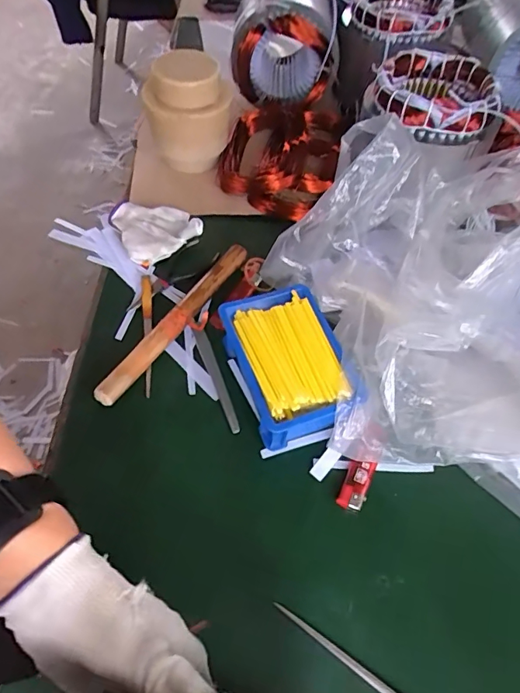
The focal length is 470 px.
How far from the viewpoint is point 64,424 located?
1.477ft

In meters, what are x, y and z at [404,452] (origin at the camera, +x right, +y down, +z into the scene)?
(0.131, 0.096, 0.425)

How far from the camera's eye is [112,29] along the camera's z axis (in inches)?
93.71

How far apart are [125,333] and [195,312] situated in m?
0.079

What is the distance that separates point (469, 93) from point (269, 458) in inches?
20.45

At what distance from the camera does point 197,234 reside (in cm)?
55.7

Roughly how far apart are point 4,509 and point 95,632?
8.0cm

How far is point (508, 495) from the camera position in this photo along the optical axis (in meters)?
0.419

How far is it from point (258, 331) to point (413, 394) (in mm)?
157

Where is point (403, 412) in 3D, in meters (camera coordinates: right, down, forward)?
(0.129, 0.059, 0.420)

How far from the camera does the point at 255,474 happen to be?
435mm

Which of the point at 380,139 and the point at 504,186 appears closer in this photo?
the point at 380,139

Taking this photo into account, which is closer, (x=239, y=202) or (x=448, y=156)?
(x=448, y=156)

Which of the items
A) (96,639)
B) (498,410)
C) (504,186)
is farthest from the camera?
(504,186)

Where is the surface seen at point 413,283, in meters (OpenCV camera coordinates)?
(0.156, -0.065, 0.479)

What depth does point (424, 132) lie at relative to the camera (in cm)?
53.7

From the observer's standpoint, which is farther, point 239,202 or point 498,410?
point 239,202

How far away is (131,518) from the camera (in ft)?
1.336

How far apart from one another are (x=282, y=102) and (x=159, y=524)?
0.641 m

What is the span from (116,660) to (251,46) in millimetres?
748

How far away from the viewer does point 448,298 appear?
1.519ft

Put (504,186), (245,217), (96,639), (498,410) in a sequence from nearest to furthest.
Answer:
(96,639)
(498,410)
(504,186)
(245,217)

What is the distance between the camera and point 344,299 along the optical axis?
529 mm
